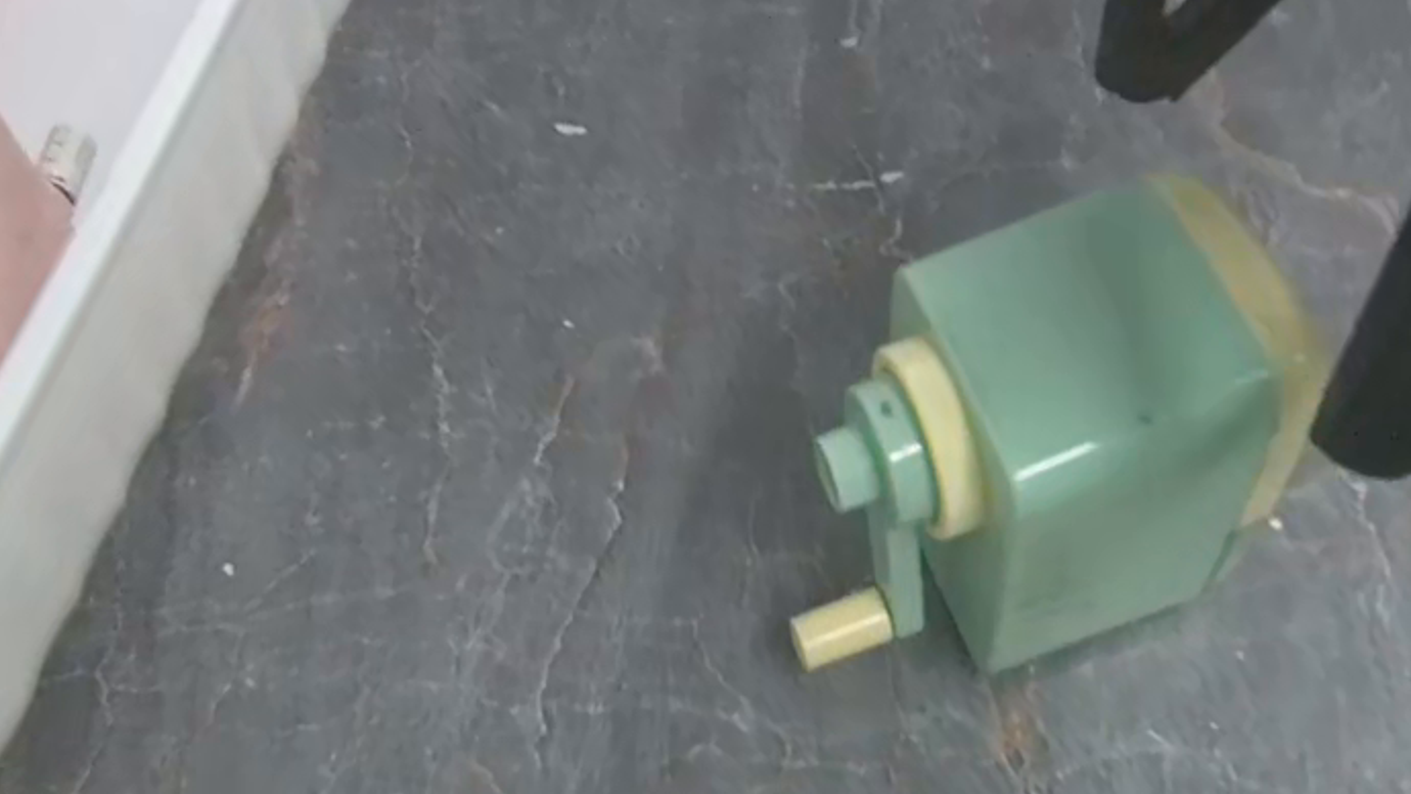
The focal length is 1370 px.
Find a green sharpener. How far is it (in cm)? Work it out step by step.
Pixel: (1064, 436)
Edges: (840, 511), (1314, 330)
Apparent span = sqrt((1314 - 840)^2 + (511 - 330)^2) = 507 px
True span ≈ 8.7 cm
Depth = focal length * true span / apparent span = 1370 * 8.7 / 507 = 23.5 cm
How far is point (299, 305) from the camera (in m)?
0.354
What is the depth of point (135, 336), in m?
0.303
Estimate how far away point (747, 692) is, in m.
0.294
